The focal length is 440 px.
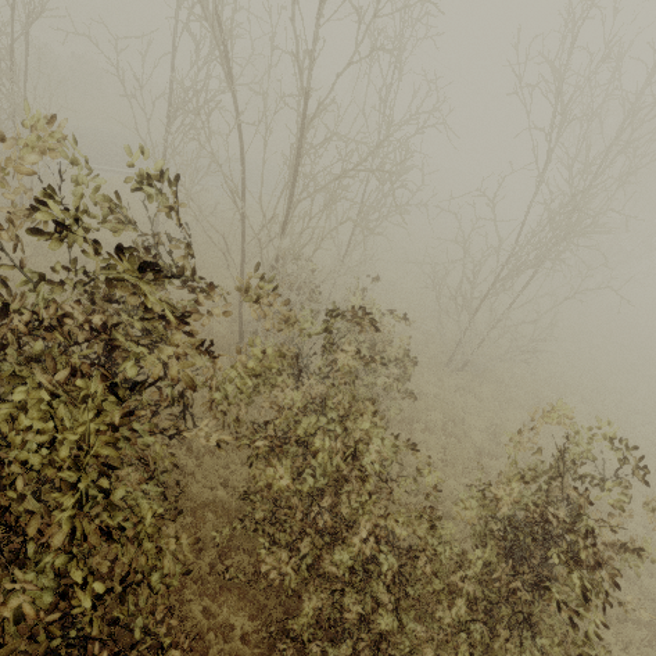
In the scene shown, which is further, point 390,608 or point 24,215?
point 390,608

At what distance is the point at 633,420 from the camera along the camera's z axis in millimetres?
17109

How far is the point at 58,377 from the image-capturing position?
2964 mm

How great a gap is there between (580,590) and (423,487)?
6.16 meters

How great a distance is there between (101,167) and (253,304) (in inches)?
831

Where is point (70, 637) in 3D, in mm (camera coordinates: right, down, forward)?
(-2480, 2984, 3996)

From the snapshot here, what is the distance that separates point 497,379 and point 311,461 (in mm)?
12982

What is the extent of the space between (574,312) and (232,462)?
2544 centimetres

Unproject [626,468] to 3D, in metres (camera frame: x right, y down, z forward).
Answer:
(9.24, 4.39, 13.40)

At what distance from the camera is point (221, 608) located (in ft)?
21.9

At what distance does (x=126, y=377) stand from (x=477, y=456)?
34.5 ft

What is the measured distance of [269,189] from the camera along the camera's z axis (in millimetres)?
28462

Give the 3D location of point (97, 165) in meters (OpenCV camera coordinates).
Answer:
(-10.89, -7.53, 21.82)

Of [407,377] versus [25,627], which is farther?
[407,377]

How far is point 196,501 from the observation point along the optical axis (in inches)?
321

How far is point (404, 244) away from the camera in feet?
89.2

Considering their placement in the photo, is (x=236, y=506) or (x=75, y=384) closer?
(x=75, y=384)

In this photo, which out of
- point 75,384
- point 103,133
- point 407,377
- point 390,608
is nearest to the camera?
point 75,384

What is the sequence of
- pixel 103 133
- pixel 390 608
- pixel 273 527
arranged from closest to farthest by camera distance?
pixel 390 608
pixel 273 527
pixel 103 133
